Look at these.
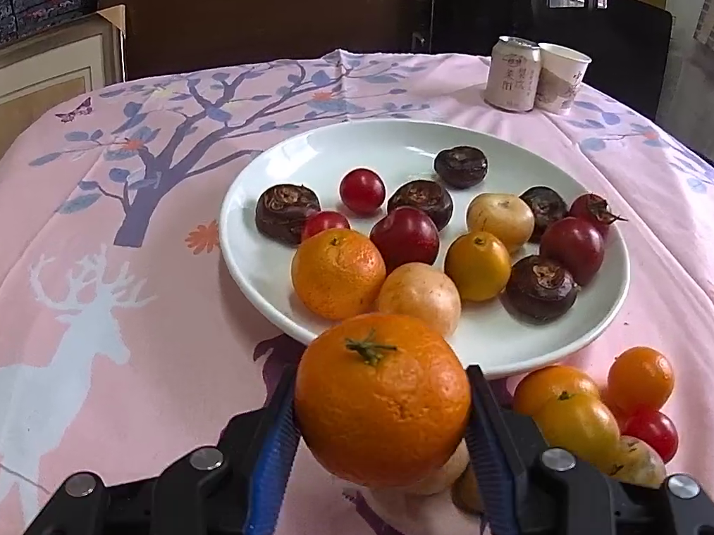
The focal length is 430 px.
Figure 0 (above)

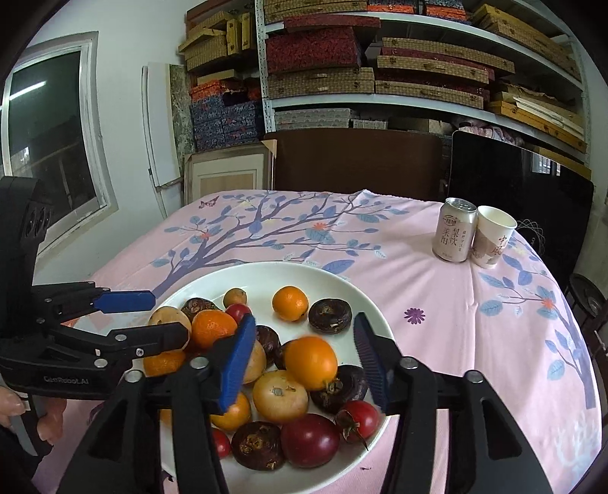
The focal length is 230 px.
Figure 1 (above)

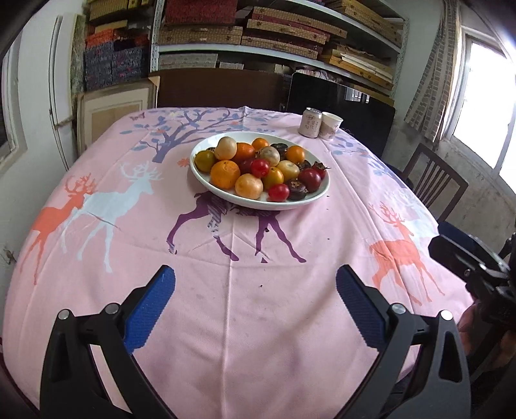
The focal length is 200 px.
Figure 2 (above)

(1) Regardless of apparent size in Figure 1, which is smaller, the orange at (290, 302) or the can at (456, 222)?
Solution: The orange.
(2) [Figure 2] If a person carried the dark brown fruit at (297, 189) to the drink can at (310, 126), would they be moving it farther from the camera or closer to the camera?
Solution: Farther.
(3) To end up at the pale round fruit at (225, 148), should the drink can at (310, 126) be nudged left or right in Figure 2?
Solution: Left.
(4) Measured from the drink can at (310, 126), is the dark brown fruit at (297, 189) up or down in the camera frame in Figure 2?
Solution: Down.
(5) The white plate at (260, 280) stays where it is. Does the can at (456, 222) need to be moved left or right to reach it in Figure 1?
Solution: Left.
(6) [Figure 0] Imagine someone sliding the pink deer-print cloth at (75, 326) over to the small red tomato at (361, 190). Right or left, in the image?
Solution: Right.
